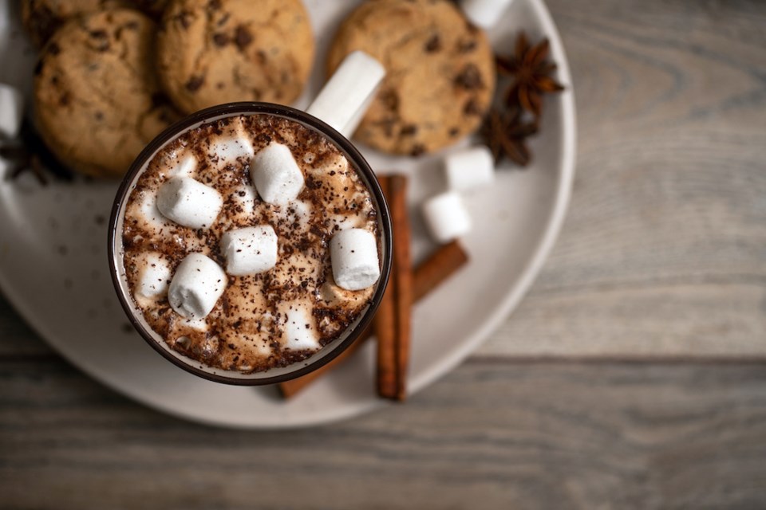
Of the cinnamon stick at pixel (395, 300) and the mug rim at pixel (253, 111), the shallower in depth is the mug rim.
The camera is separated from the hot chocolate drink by 0.260 metres.
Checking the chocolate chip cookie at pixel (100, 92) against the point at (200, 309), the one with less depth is the point at (200, 309).
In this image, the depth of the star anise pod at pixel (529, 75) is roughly 0.346 metres.
